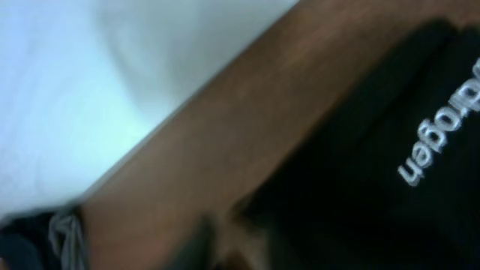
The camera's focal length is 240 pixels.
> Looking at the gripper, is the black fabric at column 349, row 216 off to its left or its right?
Right
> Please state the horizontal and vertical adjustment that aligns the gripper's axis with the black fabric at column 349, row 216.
Right 6.3 centimeters, then down 2.9 centimeters
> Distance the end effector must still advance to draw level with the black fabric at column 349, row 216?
3.5 centimeters
